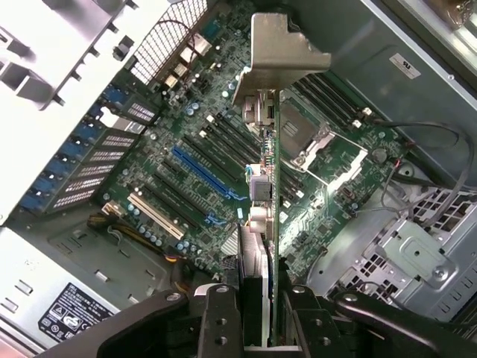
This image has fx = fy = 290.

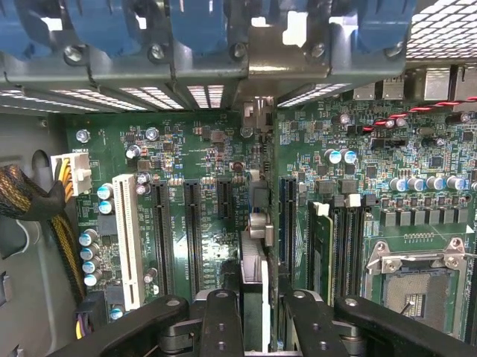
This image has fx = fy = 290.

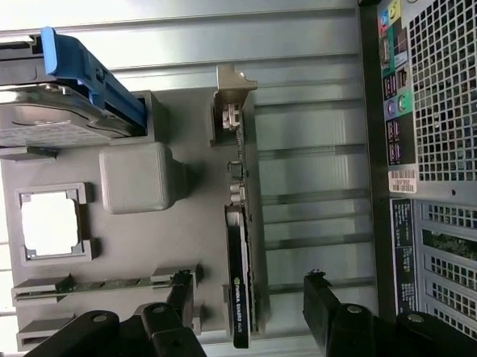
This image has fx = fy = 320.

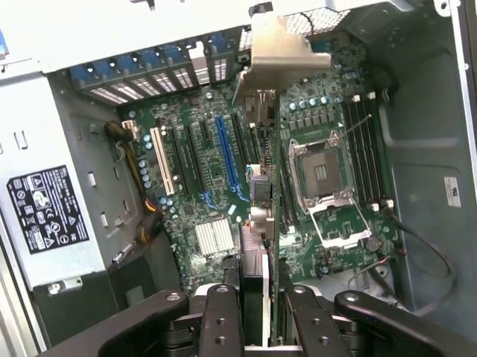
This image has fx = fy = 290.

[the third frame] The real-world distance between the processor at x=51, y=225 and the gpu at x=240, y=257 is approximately 16.1 cm.
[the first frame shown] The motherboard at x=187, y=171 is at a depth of 38.4 cm.
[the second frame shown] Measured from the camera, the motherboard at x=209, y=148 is 18.5 cm away.
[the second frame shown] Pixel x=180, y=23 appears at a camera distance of 6.2 cm.
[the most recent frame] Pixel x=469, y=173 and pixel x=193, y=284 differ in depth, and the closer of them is pixel x=469, y=173.
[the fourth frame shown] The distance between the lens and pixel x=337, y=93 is 38.0 cm.
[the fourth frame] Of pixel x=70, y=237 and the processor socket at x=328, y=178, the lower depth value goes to pixel x=70, y=237.
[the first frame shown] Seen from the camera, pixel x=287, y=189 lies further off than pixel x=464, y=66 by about 15.3 cm.
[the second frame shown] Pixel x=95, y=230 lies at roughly 18.8 cm from the camera.
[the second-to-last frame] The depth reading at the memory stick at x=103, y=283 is 25.5 cm.
